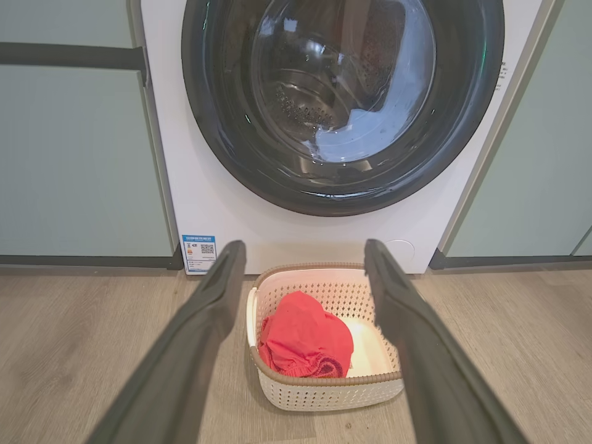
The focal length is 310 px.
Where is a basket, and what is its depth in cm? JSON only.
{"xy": [333, 282], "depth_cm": 62.4}
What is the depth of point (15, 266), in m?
0.712
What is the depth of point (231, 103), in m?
0.480
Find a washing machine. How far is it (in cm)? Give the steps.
Pixel: (328, 97)
Endpoints: (160, 137), (486, 137)
Apparent size = 486 - 160 = 326 px
Actual size: about 58.9 cm
Distance from the camera = focal length * actual size / apparent size = 310 * 58.9 / 326 = 56.0 cm
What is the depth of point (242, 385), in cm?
54.0
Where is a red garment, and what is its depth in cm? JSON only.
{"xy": [306, 346], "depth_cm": 48.3}
